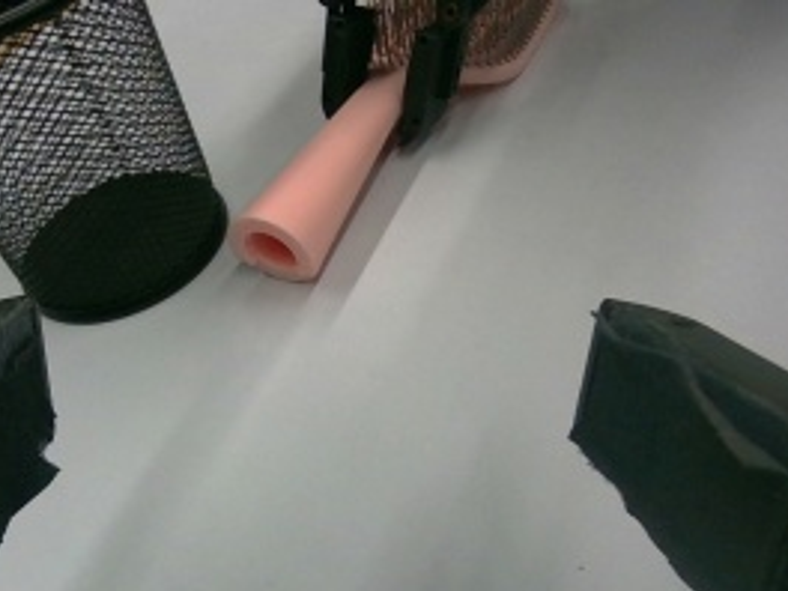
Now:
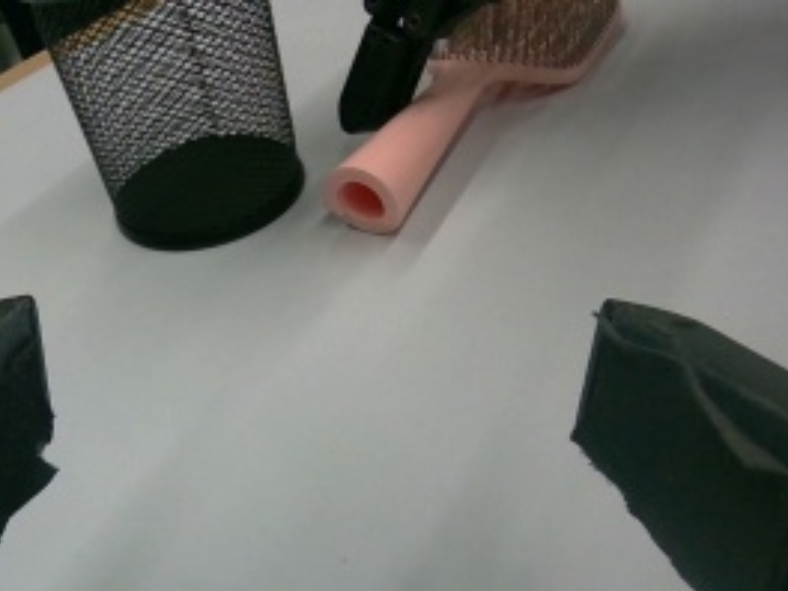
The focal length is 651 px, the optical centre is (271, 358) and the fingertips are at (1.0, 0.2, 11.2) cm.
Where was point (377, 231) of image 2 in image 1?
[296, 278]
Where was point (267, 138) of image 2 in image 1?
[180, 173]
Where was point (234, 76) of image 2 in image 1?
[130, 106]
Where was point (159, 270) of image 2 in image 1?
[77, 345]
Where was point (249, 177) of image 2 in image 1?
[163, 225]
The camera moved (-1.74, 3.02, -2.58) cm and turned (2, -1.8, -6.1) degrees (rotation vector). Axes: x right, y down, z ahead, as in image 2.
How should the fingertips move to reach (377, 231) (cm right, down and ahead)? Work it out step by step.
Match in image 1: (296, 278)
Lens distortion: small
Without the rotation = (296, 278) rotated by (-2, 1.8, 6.1) degrees = (323, 305)
Parallax in y = 305 − 231 = 74 px
Pixels from centre = 305 − 358 = -53 px
Depth = (focal length × move down − pixels from centre × move ahead) / parallax = (651 × 3.02 − (-53) × (-2.58)) / 74 = (1966.02 − 136.74) / 74 = 1829.28 / 74 = 24.7 cm
Right of the camera = (x − centre x) × depth / focal length = (377 − 271) × 24.7 / 651 = 4.0 cm
Down from the camera = (y − centre y) × depth / focal length = (231 − 358) × 24.7 / 651 = -4.8 cm
From the fingertips = (right, down, depth) − fingertips = (4.0, -4.8, 24.7) − (1.0, 0.2, 11.2) = (3.0, -5.0, 13.5) cm
Would closing now pinch that exact spot? no
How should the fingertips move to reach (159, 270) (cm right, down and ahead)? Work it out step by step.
Match in image 1: (77, 345)
Lens distortion: small
Without the rotation = (77, 345) rotated by (-2, 1.8, 6.1) degrees = (100, 348)
Parallax in y = 348 − 270 = 78 px
Pixels from centre = 348 − 358 = -10 px
Depth = (focal length × move down − pixels from centre × move ahead) / parallax = (651 × 3.02 − (-10) × (-2.58)) / 78 = (1966.02 − 25.8) / 78 = 1940.22 / 78 = 24.9 cm
Right of the camera = (x − centre x) × depth / focal length = (159 − 271) × 24.9 / 651 = -4.3 cm
Down from the camera = (y − centre y) × depth / focal length = (270 − 358) × 24.9 / 651 = -3.4 cm
From the fingertips = (right, down, depth) − fingertips = (-4.3, -3.4, 24.9) − (1.0, 0.2, 11.2) = (-5.3, -3.6, 13.7) cm
Would closing now pinch that exact spot? no
